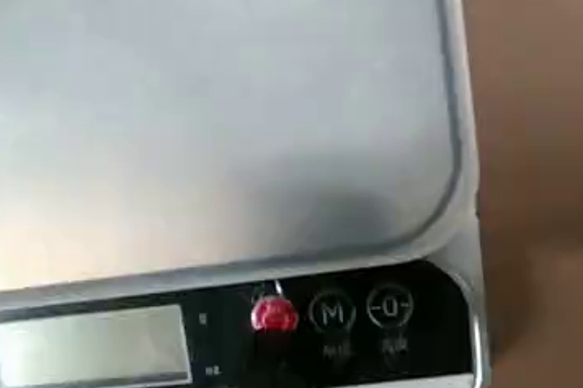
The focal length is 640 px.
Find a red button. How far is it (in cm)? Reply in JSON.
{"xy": [275, 313], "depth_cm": 16.1}
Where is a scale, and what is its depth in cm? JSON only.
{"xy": [133, 39], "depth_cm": 13.8}
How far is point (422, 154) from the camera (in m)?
0.140
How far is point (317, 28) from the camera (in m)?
0.137
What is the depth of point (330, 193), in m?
0.141
